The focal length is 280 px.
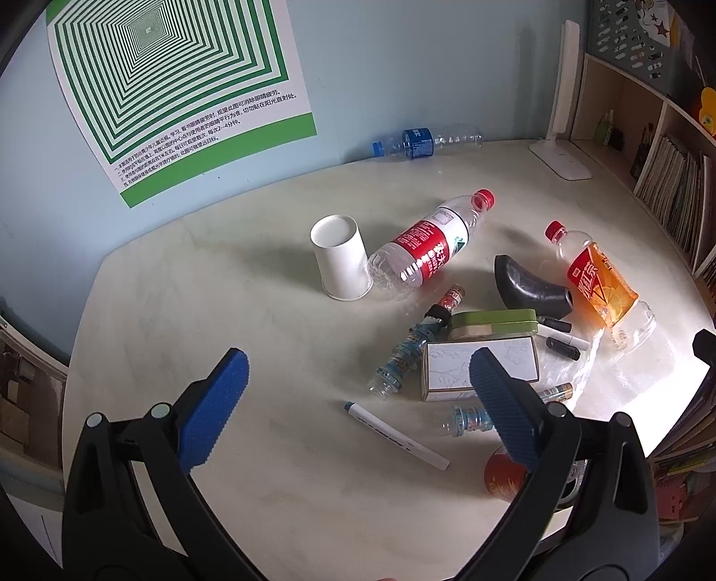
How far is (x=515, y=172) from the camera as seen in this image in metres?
0.458

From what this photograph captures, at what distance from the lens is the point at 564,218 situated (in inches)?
14.65

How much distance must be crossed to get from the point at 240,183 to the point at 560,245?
1.996ft

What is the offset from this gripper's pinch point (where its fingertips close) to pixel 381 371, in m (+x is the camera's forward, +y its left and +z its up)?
(0.127, -0.022, -0.053)

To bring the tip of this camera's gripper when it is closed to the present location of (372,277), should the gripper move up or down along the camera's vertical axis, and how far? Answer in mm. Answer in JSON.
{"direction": "up", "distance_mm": 40}

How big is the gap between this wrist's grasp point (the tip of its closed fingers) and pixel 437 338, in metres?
0.173

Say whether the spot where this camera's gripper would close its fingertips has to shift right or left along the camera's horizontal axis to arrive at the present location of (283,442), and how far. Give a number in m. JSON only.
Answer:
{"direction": "left", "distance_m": 0.081}

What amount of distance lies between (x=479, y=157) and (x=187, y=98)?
1.950 ft

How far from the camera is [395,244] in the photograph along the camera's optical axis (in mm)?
307

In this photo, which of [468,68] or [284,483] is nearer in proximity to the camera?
[284,483]

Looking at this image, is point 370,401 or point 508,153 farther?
point 508,153

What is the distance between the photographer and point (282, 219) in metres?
0.462

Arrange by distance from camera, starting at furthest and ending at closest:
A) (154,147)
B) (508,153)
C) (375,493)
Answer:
(508,153)
(154,147)
(375,493)

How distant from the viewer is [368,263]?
1.063 ft

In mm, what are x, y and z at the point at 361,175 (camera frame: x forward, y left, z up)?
(502, -6, 202)

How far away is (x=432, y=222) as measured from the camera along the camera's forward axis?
0.316 m

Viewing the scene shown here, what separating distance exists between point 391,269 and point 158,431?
10.58 inches

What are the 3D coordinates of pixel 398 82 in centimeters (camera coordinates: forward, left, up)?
(42.4, -7.5, 38.1)

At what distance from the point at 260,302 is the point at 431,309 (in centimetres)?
22.6

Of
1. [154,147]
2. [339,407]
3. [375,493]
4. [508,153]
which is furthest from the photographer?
[508,153]

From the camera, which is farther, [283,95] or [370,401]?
[283,95]

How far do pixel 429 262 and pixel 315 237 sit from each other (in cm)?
13.0

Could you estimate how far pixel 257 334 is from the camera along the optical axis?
0.335m

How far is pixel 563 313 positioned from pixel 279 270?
15.25 inches

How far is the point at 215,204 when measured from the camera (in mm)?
541

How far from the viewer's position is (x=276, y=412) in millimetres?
272

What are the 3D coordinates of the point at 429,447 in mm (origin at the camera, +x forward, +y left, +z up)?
(230, -70, -164)
